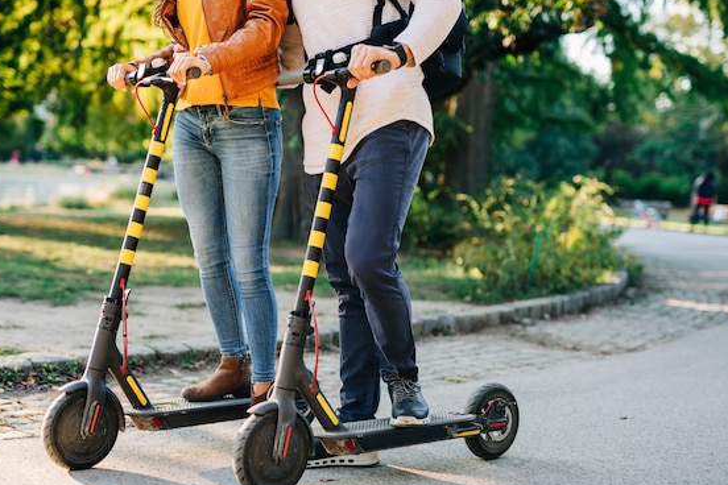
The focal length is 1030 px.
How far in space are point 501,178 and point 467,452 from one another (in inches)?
476

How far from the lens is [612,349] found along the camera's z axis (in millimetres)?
7810

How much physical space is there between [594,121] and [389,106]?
49.4 feet

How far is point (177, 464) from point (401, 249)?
1074 centimetres

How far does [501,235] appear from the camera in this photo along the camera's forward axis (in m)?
13.3

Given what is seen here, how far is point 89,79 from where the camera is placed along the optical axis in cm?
1847

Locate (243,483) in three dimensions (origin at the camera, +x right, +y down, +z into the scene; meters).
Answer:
(-0.41, 0.83, 3.52)

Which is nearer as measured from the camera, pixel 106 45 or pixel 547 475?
pixel 547 475

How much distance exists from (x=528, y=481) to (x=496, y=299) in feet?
18.0

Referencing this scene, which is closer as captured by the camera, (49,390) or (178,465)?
(178,465)

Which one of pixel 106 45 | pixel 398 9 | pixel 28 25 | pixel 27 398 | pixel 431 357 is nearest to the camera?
pixel 398 9

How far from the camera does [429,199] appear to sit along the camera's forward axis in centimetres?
1569

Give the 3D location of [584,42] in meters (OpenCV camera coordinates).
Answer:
(3.09, -2.79, 14.40)

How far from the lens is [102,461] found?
400cm

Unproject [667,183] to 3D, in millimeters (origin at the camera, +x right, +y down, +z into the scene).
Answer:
(12932, -2496, 43838)

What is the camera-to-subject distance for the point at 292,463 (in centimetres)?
360

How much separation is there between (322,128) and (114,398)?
1.33m

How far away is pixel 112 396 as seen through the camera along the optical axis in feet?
12.8

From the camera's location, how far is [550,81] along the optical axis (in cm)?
1801

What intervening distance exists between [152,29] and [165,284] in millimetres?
10045

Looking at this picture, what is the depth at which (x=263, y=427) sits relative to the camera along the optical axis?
11.6 feet

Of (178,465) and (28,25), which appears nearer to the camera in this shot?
(178,465)

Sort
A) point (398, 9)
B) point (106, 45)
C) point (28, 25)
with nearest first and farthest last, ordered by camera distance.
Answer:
point (398, 9), point (28, 25), point (106, 45)
